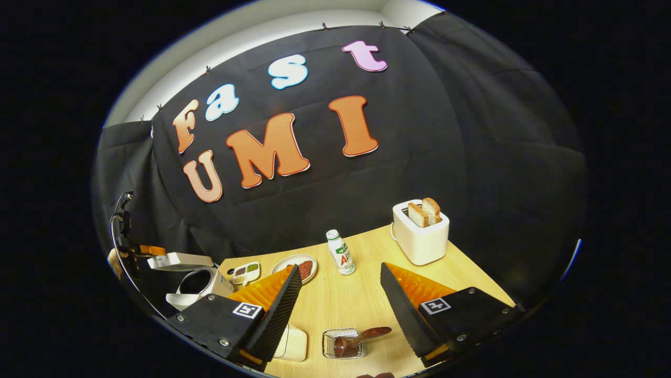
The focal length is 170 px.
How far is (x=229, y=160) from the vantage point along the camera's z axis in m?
0.749

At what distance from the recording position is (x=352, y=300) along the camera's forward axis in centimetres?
37.7

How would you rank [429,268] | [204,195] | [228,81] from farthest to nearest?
[204,195], [228,81], [429,268]

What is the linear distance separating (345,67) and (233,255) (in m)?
1.531

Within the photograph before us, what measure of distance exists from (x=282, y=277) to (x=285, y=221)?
0.795 m

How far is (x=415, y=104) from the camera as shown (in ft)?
2.280

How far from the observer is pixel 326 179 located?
2.649ft

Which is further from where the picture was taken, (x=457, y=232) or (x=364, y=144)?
(x=457, y=232)

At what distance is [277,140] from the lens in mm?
728

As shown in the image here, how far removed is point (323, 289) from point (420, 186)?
2.407 ft

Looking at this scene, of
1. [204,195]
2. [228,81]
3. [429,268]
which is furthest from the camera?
[204,195]

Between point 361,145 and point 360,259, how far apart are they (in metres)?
0.567

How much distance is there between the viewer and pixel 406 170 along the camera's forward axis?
816 mm

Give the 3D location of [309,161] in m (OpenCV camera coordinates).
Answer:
(-0.122, -0.160, 0.777)

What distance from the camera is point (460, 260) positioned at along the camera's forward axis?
13.92 inches

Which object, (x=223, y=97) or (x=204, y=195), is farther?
(x=204, y=195)

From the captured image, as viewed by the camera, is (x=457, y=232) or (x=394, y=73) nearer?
(x=394, y=73)

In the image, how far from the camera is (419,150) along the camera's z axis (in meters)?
0.773

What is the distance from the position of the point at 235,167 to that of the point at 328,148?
494 millimetres

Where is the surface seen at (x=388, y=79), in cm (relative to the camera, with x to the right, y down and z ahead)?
(27.5, -66.7, 66.5)

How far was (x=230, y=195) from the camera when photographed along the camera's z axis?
816 millimetres

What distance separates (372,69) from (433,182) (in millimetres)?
781

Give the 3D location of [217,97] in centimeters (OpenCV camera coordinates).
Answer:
(-66.5, -60.6, 62.5)
